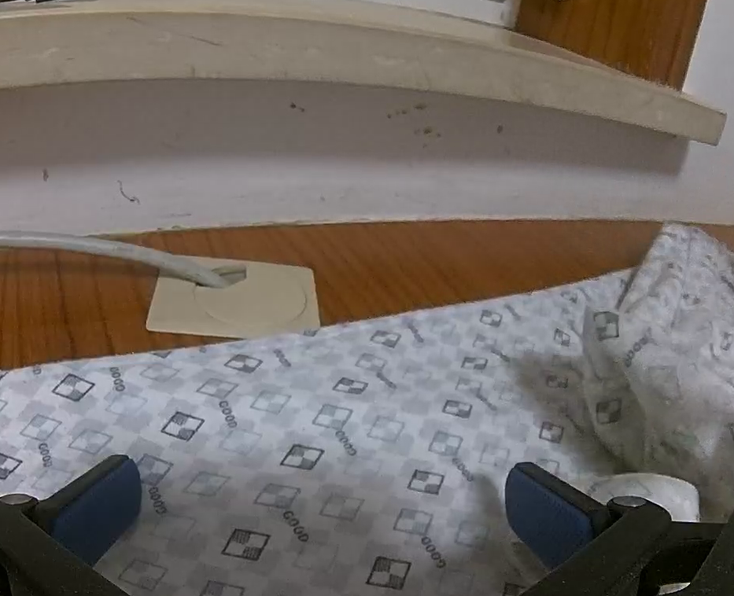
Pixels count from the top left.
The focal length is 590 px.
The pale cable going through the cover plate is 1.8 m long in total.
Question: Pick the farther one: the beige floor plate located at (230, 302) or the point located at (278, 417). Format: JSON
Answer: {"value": "beige floor plate"}

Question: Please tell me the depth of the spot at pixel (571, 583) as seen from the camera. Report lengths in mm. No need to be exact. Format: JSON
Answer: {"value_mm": 73}

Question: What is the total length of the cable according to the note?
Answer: The cable is 1.8 m long in total.

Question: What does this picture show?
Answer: It shows a gripper's two blue-padded fingers over a patterned white cloth on a wooden surface, with a pale cable running into a cream plate behind it.

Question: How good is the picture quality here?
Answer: The photo is somewhat soft and grainy, with dim, uneven indoor light.

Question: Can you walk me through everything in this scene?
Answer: A white cloth printed with grey and black checkered squares and small lettering is spread over a brown wood-grain surface, with more of it bunched up on the right. Behind it, a pale cable passes through a cream square plate, and a scuffed off-white ledge runs along the top in front of a pale wall. Two dark gripper fingers with blue pads reach in from the bottom corners.

